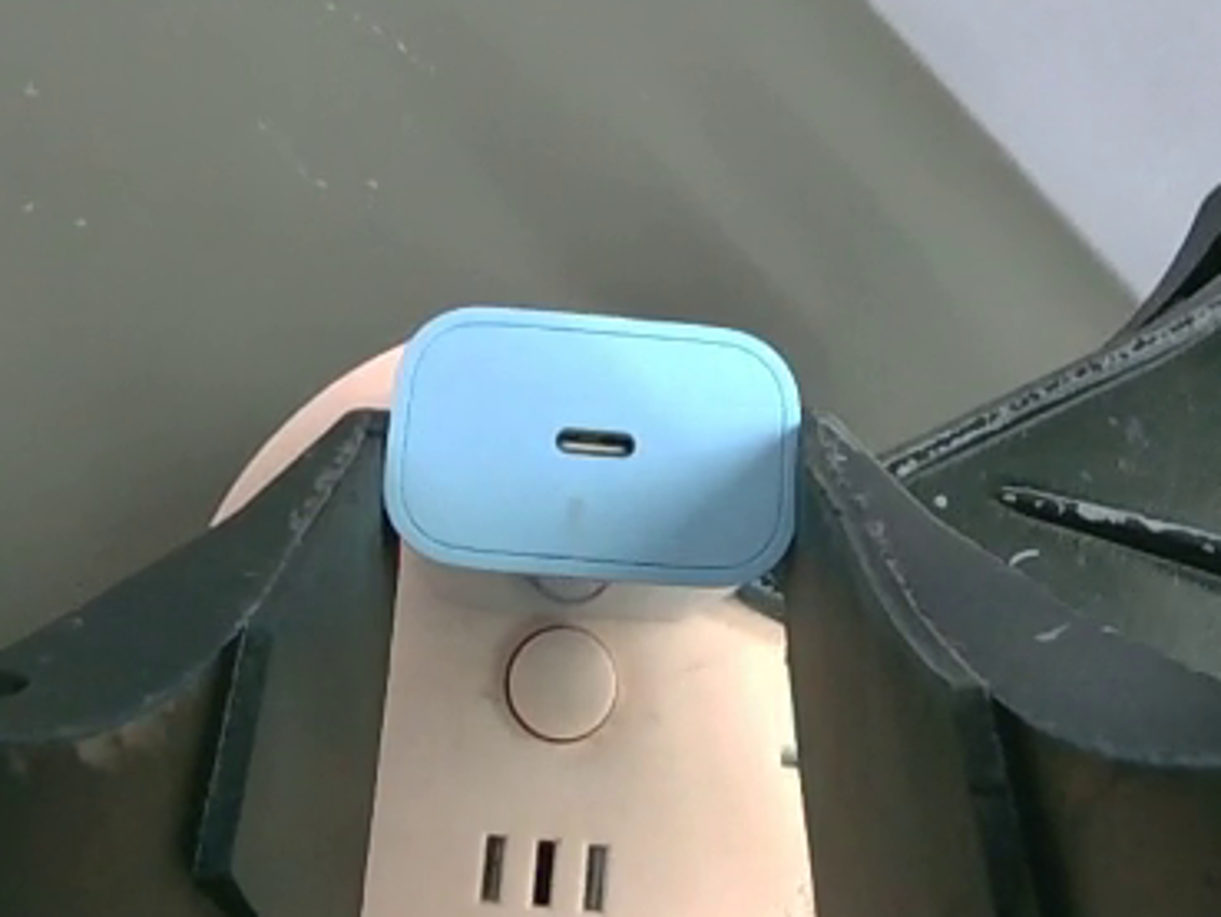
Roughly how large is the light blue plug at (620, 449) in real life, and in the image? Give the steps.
Actual size ≈ 4.1 cm
Endpoints: (388, 431), (794, 464)
Size in pixels = √((794 − 388)² + (464 − 431)²) = 407 px
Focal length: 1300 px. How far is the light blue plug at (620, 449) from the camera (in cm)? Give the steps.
Distance = focal length × actual size ÷ size in pixels = 1300 × 4.1 ÷ 407 = 13.1 cm
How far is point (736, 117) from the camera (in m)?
0.354
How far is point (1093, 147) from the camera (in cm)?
47.7
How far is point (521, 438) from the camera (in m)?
0.130
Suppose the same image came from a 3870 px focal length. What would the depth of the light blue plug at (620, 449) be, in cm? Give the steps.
Distance = focal length × actual size ÷ size in pixels = 3870 × 4.1 ÷ 407 = 39.0 cm
